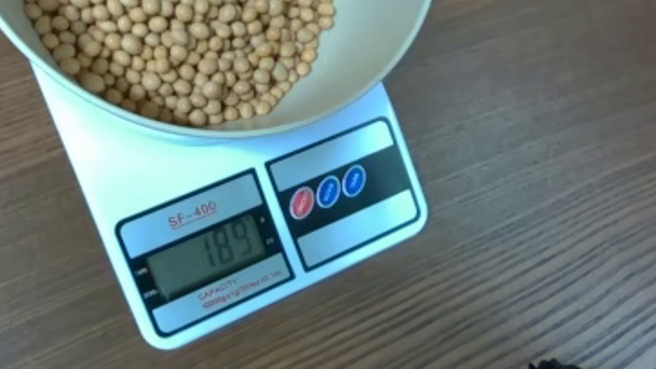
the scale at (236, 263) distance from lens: 266 mm
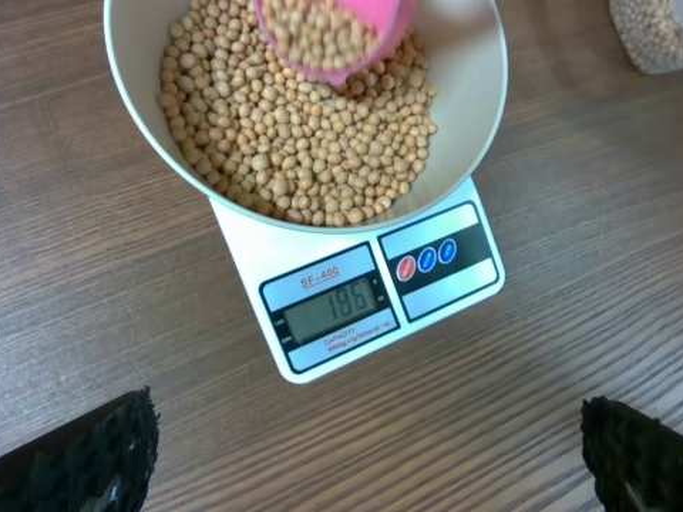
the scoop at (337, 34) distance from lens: 206 mm
